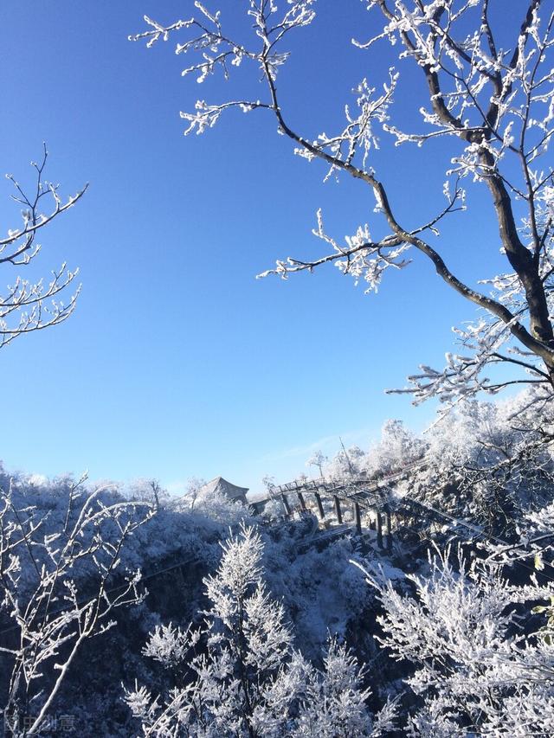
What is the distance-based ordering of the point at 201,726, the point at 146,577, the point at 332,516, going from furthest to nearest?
1. the point at 332,516
2. the point at 146,577
3. the point at 201,726

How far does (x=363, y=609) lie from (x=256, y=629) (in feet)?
31.7

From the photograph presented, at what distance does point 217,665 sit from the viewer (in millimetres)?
12156

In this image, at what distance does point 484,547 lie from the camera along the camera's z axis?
2.67 meters

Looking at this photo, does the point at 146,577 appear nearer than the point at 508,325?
No

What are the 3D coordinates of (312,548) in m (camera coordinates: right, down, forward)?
(2.17, 11.08, 24.80)

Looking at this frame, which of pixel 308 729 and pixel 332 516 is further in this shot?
pixel 332 516

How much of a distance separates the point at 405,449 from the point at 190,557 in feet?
163

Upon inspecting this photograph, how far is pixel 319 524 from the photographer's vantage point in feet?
96.6

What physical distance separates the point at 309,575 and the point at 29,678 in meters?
22.4

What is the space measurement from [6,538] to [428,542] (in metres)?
25.1

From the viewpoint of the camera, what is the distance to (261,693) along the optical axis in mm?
11969

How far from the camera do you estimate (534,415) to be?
2986 millimetres

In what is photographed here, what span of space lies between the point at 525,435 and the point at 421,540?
80.7 ft

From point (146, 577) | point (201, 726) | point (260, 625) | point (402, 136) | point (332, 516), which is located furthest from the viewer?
point (332, 516)

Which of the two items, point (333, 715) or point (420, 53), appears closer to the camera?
point (420, 53)

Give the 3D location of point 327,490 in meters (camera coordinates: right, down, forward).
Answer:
(3.53, 8.45, 27.95)

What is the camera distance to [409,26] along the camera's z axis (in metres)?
2.37

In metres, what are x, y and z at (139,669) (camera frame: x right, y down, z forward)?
(-5.23, 11.45, 15.28)

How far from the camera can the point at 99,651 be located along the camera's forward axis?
49.1 feet

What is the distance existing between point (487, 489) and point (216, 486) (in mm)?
50088

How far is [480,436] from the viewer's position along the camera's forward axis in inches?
1464

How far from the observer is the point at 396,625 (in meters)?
9.27
